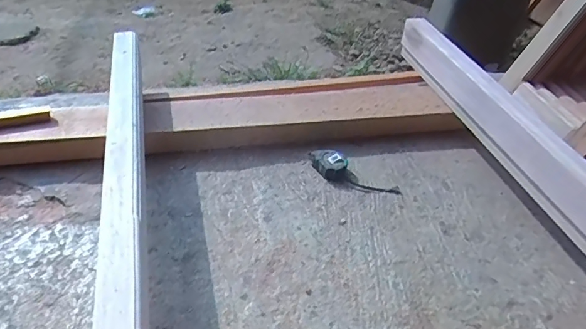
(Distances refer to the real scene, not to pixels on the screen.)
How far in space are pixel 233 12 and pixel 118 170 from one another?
1.305m

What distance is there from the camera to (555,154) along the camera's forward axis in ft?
2.569

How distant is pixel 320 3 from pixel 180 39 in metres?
0.656

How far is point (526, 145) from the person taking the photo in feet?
2.738

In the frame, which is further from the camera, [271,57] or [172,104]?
[271,57]

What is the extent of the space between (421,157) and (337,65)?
63.2cm

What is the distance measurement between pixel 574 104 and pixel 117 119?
107.9 centimetres

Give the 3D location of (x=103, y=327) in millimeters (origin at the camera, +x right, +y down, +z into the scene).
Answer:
(-214, 184, 505)

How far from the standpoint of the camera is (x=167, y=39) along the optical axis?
1606 mm

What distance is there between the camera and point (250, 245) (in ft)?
2.655

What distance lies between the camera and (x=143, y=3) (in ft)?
6.486

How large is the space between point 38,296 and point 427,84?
0.957 metres

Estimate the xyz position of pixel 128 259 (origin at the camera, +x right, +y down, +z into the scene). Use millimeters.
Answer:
(-210, 121, 571)

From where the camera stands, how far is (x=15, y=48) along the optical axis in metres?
1.487

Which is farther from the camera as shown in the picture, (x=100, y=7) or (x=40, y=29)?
(x=100, y=7)

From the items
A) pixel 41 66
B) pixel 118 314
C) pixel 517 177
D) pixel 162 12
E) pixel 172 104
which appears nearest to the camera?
pixel 118 314

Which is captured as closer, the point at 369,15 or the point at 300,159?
the point at 300,159

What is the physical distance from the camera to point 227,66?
1475 millimetres

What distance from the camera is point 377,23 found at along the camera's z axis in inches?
73.08

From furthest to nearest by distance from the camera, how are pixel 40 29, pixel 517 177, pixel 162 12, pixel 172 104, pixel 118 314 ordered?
pixel 162 12 > pixel 40 29 > pixel 172 104 > pixel 517 177 > pixel 118 314

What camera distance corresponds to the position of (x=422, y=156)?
101.4cm

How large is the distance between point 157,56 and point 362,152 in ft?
2.805

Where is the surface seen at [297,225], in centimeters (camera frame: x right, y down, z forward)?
(0.9, 11.7, 84.9)
